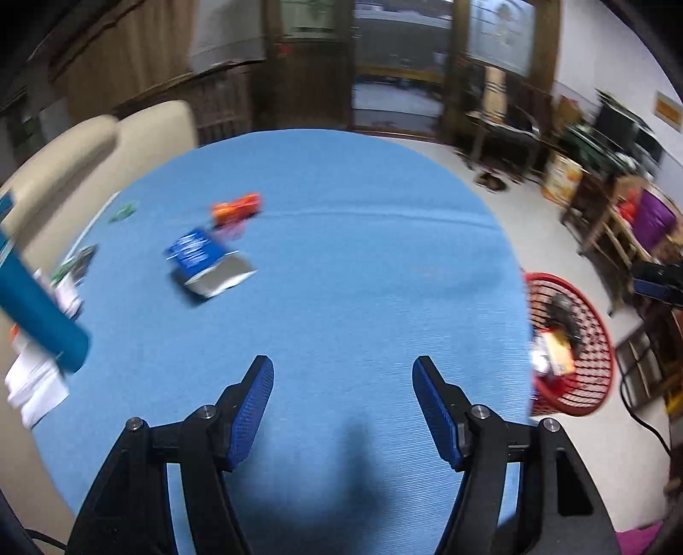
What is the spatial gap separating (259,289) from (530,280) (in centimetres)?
40.6

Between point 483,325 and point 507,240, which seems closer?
point 483,325

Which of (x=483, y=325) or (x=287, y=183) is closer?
(x=483, y=325)

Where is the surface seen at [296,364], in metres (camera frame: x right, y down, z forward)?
(-0.037, 0.059, 0.212)

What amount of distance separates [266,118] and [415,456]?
7.801 ft

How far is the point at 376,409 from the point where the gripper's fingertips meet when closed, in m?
0.08

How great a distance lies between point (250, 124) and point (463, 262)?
2108 mm

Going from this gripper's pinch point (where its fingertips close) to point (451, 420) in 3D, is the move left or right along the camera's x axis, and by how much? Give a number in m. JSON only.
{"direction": "right", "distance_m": 0.035}

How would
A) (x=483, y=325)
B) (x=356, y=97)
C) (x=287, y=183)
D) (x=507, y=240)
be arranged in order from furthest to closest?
(x=356, y=97)
(x=287, y=183)
(x=507, y=240)
(x=483, y=325)

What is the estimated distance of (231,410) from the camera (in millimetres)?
76

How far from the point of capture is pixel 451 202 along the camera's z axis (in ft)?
1.21

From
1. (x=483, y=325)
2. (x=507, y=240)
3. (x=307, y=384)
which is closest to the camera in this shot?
(x=307, y=384)

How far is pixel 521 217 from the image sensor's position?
54.26 inches

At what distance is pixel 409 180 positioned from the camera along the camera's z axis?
40.8 cm

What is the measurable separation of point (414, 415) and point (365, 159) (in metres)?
0.46

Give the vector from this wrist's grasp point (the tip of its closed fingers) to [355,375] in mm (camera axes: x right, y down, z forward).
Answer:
(12, 32, 75)

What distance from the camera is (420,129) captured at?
2.36 metres

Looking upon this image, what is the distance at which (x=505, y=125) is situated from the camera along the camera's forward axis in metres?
1.51

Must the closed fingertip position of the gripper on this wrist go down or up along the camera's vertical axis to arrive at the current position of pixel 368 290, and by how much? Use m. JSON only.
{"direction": "up", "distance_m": 0.038}

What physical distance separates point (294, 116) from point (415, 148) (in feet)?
3.58

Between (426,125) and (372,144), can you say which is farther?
(426,125)

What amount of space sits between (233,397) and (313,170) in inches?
17.32

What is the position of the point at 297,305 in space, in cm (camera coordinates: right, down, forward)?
(-4.1, 1.2, 25.0)

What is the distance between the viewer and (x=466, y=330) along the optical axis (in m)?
0.23

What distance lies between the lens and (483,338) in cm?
22.2

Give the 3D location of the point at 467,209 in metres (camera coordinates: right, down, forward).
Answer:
(0.196, -0.130, 0.358)

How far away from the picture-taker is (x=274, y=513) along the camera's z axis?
0.442 feet
